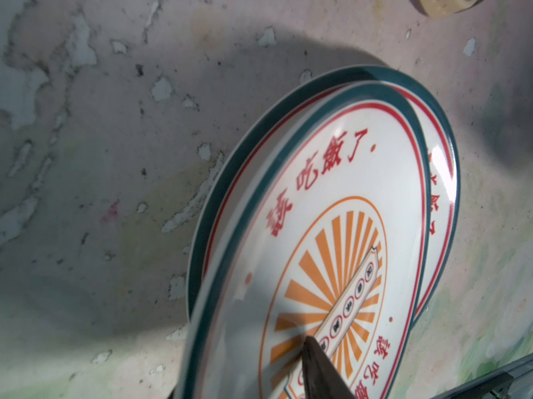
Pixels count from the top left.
the round plate at (325, 241) offset from gripper (L/R): Right by 2.9 centimetres.
end effector to the round plate at (325, 241) axial: 2.0 centimetres.
Own-frame vertical TCP shift toward the round plate at (325, 241): Up.
